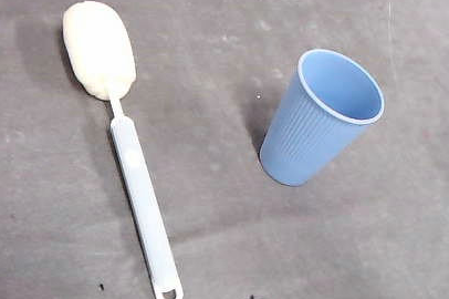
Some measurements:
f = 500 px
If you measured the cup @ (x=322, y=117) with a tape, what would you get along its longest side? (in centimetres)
Estimated 12.3 cm.
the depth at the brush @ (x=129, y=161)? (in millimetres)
Approximately 395 mm.
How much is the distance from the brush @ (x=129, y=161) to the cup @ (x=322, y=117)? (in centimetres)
Close to 15.5 cm.
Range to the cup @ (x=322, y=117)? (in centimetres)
Looks like 39.6 cm.
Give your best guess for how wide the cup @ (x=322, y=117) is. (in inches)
2.7 in
